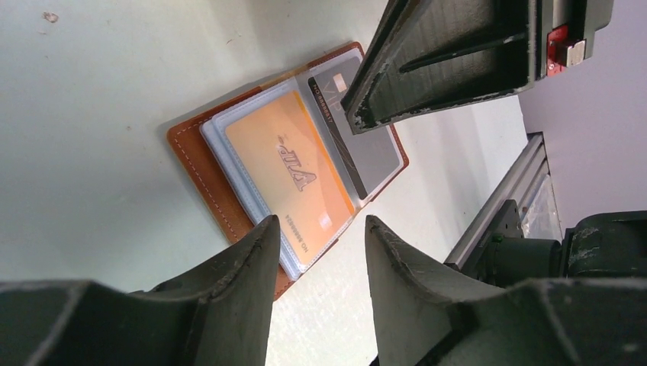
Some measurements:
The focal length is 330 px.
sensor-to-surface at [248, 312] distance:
3.4 inches
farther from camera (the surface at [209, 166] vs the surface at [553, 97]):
The surface at [553, 97]
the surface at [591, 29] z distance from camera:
4.8 inches
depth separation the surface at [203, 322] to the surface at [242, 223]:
4.4 inches
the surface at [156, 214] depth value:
5.6 inches
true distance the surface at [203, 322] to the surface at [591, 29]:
6.3 inches
